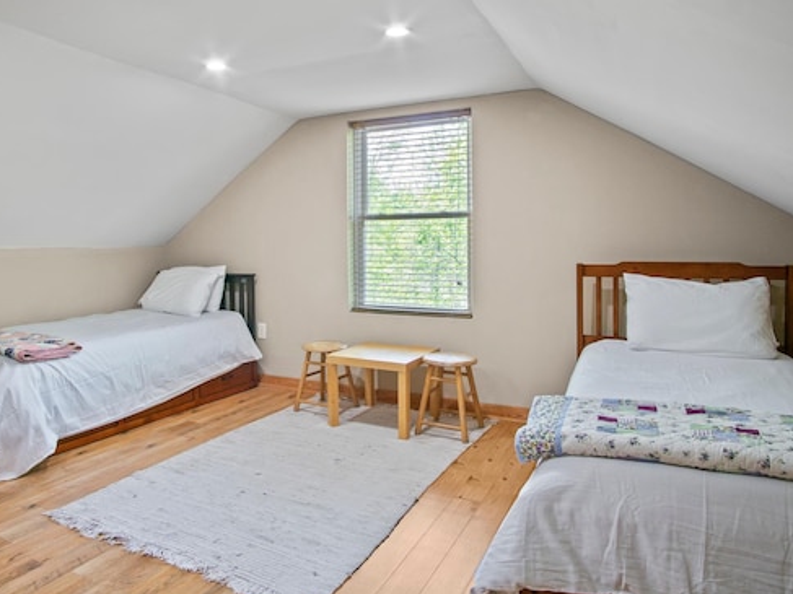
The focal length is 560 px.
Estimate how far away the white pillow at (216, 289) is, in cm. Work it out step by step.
Endpoints: (218, 265), (212, 312)
Real size ~ 39.3 cm
Apparent size = sqrt((218 - 212)**2 + (312 - 265)**2) = 47 px
Depth = focal length * real size / apparent size = 560 * 39.3 / 47 = 468.3 cm
